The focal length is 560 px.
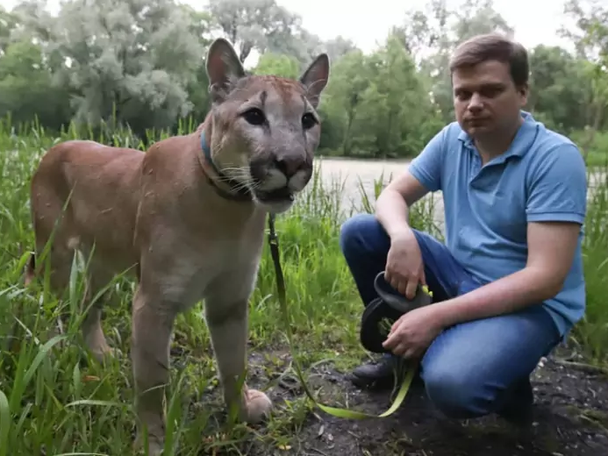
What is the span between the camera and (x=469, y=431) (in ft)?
4.83

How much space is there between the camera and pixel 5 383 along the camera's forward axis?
119 centimetres

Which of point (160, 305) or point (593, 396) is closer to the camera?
point (160, 305)

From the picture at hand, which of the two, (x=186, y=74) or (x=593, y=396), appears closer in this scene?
(x=593, y=396)

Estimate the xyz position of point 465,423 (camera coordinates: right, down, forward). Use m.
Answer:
(0.43, 0.53, 1.51)

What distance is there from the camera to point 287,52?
2997 millimetres

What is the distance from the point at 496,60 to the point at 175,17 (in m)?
2.44

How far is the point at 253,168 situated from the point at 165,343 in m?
0.48

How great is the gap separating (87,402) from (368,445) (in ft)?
2.23

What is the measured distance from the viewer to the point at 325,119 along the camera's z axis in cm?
319

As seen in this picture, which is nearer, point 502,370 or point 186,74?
point 502,370

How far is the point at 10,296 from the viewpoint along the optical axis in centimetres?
123

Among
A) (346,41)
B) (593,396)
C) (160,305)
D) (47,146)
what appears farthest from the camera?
(346,41)

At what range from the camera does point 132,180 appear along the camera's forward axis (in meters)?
1.51

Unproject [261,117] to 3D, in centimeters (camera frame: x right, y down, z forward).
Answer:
(-9, -23, 121)

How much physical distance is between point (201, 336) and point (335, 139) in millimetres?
1859

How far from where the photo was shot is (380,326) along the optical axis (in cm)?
157

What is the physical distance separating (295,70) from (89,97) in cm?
129

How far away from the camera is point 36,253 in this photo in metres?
1.68

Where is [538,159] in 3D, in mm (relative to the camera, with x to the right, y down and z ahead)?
(576, -169, 1376)

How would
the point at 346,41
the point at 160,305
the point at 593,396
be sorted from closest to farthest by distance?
the point at 160,305, the point at 593,396, the point at 346,41

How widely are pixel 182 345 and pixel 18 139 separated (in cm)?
182

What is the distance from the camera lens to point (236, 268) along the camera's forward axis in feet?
4.41
